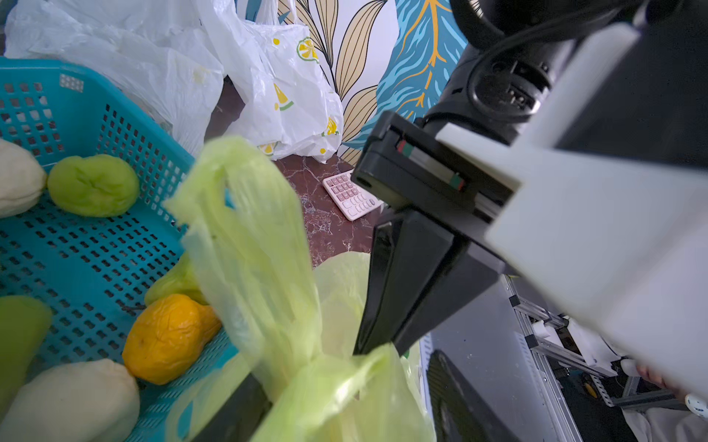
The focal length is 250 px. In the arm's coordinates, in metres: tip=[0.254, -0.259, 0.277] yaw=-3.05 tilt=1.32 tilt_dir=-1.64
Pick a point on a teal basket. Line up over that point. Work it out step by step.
Teal basket: at (87, 264)
Going straight down, the gripper lands: below the picture
Gap right in the picture ≈ -0.183 m
Gap up in the picture ≈ 0.129 m
Picture right, in the arm's axes = (cos(yaw), sin(yaw)) = (cos(-3.05), sin(-3.05)) = (-0.996, -0.091)
Picture up, in the arm's axes = (-sin(yaw), cos(yaw)) = (0.091, -0.996)
Move = gap right * picture right + gap up * picture up = -0.183 * (-0.996, -0.091) + 0.129 * (0.091, -0.996) = (0.194, -0.112) m
Target = tip + move = (0.254, -0.259) + (0.194, -0.112) = (0.448, -0.371) m
Length of the move = sqrt(0.194^2 + (-0.112)^2) = 0.224 m
Lined up already (within 0.02 m)? 0.224 >= 0.02, so no
